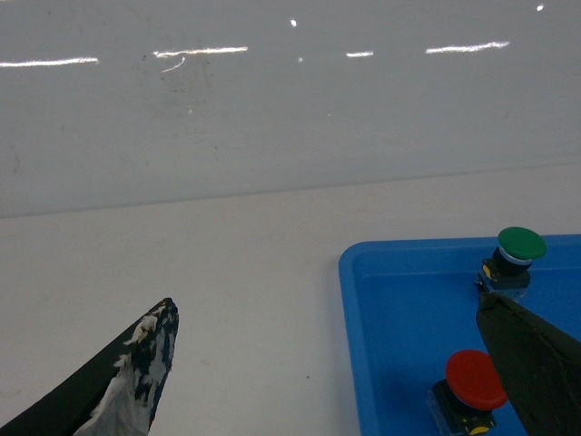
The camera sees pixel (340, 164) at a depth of 53.0 cm.
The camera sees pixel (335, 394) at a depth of 30.0 cm.
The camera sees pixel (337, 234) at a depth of 44.4 cm.
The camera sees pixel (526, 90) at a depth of 50.9 cm.
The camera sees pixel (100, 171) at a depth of 49.6 cm.
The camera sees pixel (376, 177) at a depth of 54.4 cm.
